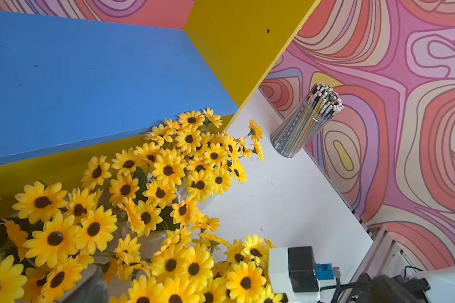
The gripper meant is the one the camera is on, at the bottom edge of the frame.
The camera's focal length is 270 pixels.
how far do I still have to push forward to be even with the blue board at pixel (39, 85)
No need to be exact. 23 centimetres.
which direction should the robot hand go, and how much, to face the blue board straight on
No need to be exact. Left by 22 centimetres / up by 0 centimetres.
